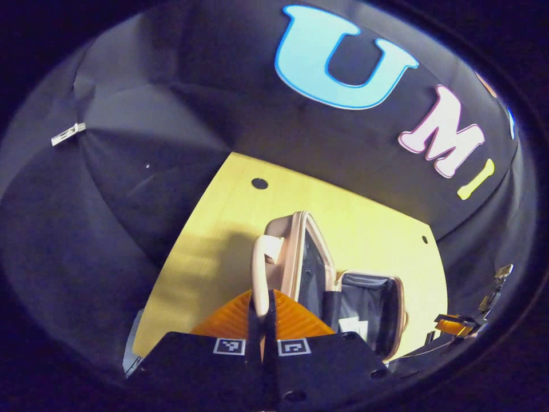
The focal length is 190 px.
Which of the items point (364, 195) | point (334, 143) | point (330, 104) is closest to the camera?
point (330, 104)

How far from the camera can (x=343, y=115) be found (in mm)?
411

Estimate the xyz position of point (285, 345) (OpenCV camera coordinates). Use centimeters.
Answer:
(0.7, 7.2, 6.0)

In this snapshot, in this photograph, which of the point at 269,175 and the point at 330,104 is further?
the point at 269,175

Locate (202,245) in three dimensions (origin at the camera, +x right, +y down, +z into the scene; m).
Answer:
(-0.168, 0.106, 0.397)

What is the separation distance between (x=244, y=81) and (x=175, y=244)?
0.48 meters

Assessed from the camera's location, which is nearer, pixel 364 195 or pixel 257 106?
pixel 257 106

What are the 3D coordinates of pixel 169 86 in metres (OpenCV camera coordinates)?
(-0.276, -0.373, 0.333)

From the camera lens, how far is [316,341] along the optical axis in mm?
61

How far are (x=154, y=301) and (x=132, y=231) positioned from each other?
30.1 centimetres

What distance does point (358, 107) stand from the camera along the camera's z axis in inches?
14.19

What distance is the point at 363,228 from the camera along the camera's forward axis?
61.4cm

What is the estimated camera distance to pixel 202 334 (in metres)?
0.07

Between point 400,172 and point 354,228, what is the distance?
29.5cm

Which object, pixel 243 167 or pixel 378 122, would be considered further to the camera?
pixel 243 167

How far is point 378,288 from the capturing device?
0.43 metres

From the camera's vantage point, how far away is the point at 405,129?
0.39 metres

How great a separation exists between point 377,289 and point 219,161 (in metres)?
0.74

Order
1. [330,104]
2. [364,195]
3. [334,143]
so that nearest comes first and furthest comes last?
[330,104]
[334,143]
[364,195]

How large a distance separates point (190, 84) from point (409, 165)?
0.74 meters

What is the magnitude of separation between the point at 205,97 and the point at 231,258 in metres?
0.49

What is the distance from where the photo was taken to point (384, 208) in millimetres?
754

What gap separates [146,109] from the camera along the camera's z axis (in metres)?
0.34
